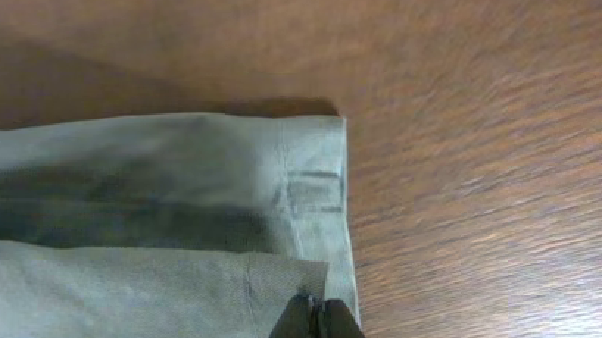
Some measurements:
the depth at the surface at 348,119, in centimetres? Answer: 14.9cm
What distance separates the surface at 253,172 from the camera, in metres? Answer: 0.148m
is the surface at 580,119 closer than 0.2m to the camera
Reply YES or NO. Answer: YES
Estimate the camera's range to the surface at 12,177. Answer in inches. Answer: 6.3in
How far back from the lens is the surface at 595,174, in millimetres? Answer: 142mm
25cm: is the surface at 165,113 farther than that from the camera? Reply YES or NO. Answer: NO
